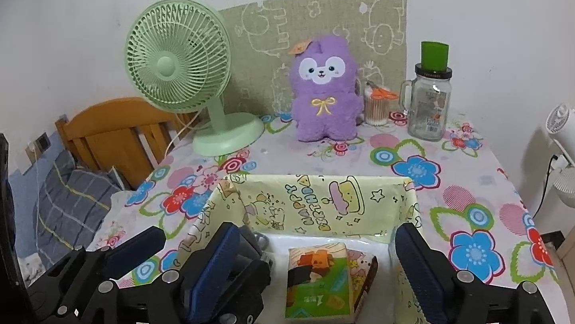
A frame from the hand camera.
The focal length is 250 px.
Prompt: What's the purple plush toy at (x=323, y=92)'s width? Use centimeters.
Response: The physical width of the purple plush toy at (x=323, y=92) comes out to 12.5 cm.

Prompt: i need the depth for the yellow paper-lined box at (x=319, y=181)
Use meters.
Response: Along the camera's viewing axis, the yellow paper-lined box at (x=319, y=181) is 0.236 m out.

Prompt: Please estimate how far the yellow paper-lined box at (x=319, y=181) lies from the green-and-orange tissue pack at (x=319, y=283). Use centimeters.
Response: The yellow paper-lined box at (x=319, y=181) and the green-and-orange tissue pack at (x=319, y=283) are 9.6 cm apart.

